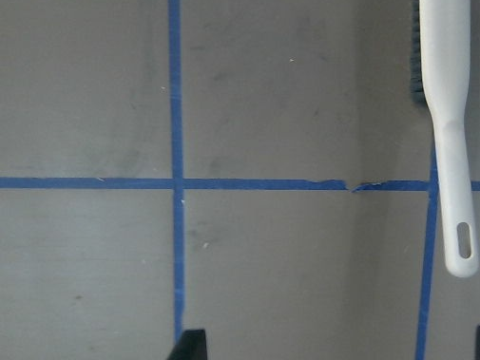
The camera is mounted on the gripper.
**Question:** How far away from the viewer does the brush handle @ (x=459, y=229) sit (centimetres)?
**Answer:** Along the camera's viewing axis, the brush handle @ (x=459, y=229) is 36.0 cm out.

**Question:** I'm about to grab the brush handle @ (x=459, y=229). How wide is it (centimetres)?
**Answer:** The brush handle @ (x=459, y=229) measures 2.5 cm across.

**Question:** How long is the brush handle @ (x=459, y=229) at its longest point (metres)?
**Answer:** The longest visible dimension of the brush handle @ (x=459, y=229) is 0.128 m.

